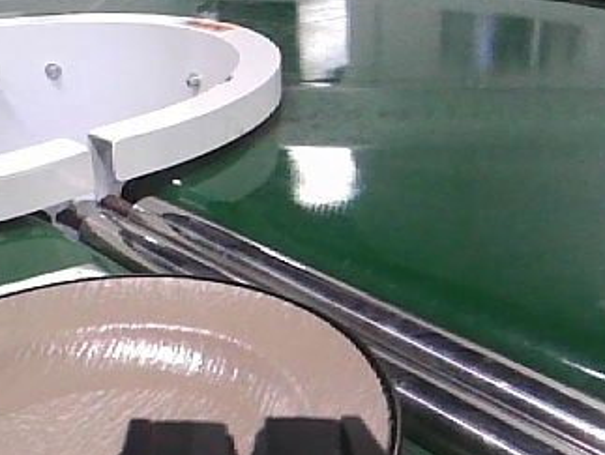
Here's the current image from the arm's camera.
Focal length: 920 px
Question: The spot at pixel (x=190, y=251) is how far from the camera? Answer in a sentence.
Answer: The spot at pixel (x=190, y=251) sits about 56.1 cm away.

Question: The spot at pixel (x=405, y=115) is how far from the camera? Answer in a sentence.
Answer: The spot at pixel (x=405, y=115) sits about 79.3 cm away.

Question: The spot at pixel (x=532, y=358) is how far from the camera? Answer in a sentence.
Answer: The spot at pixel (x=532, y=358) sits about 43.8 cm away.

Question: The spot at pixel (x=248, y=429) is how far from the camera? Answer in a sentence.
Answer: The spot at pixel (x=248, y=429) sits about 36.0 cm away.

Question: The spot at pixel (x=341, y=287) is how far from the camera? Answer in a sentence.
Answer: The spot at pixel (x=341, y=287) sits about 51.5 cm away.

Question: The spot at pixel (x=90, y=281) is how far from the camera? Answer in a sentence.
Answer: The spot at pixel (x=90, y=281) sits about 42.1 cm away.

